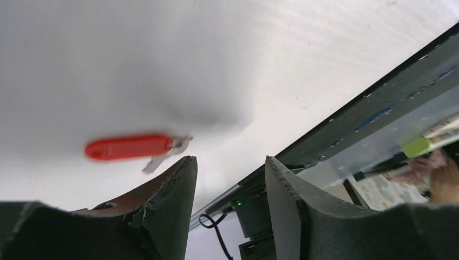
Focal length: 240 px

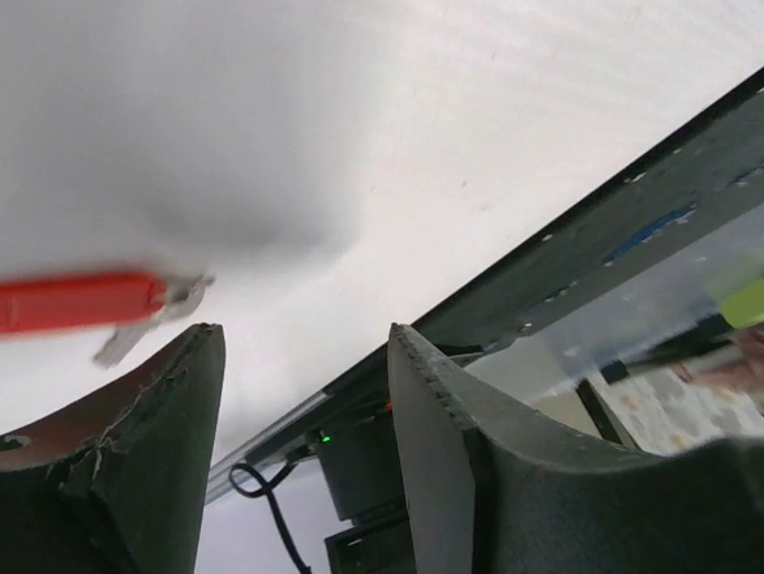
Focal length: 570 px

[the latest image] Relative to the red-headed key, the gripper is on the right.
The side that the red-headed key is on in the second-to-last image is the left.
